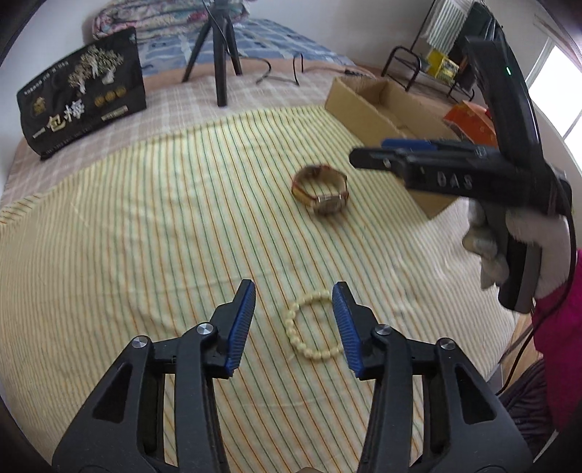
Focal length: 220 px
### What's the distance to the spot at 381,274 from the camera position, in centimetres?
Roughly 20.7 centimetres from the viewpoint.

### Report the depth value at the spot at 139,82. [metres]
Looks like 0.228 metres.

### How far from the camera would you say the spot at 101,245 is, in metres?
It's roughly 0.157 metres from the lens.

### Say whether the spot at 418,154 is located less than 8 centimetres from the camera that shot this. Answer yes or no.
No.

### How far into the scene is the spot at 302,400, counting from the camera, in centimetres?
I'd say 13.9 centimetres.

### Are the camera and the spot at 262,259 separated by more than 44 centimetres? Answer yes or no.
No.

